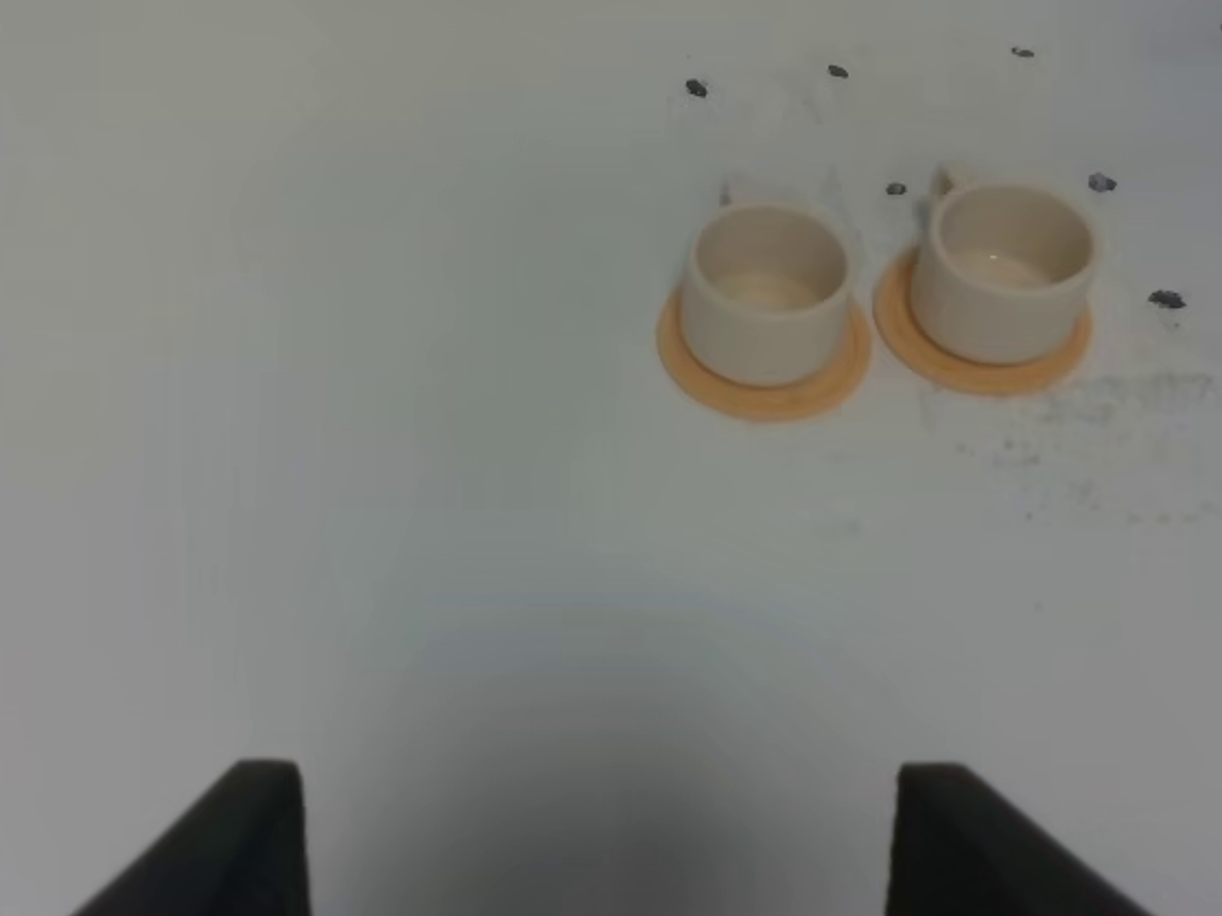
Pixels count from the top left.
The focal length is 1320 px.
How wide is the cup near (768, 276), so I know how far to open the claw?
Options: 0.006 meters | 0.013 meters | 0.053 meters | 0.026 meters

0.053 meters

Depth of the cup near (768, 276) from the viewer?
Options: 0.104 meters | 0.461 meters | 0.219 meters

0.461 meters

